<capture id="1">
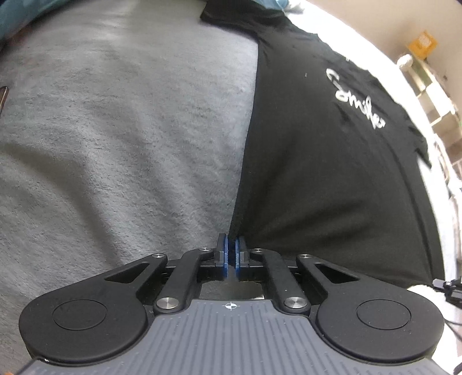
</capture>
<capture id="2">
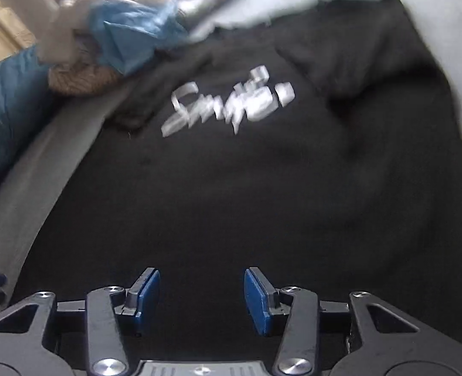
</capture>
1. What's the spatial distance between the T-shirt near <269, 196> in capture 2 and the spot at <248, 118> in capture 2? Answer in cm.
That's roughly 10cm.
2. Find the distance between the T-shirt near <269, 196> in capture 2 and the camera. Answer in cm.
The camera is 23cm from the T-shirt near <269, 196> in capture 2.
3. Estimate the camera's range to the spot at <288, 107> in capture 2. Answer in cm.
Roughly 28cm from the viewpoint.
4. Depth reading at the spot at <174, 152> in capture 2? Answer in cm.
That's 32cm.
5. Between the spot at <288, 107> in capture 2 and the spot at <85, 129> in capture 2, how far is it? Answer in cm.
It comes to 39cm.
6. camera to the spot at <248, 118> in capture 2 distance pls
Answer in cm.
30cm, roughly.
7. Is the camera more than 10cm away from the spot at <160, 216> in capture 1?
Yes.
